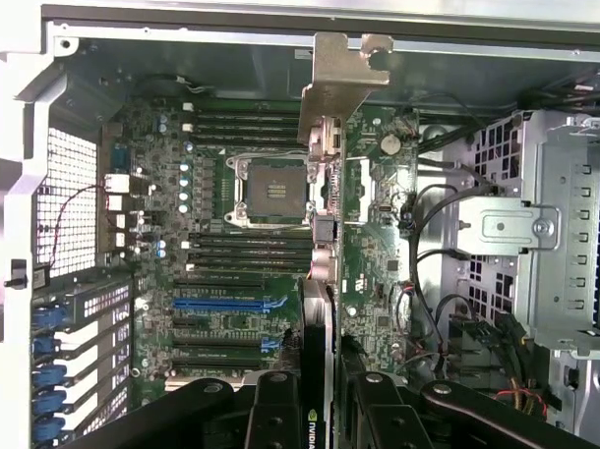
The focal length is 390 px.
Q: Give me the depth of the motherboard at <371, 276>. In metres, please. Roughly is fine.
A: 0.40 metres
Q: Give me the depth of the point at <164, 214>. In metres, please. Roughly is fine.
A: 0.39 metres
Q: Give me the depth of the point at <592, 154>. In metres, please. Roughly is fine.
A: 0.32 metres
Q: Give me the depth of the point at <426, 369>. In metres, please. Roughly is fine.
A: 0.40 metres
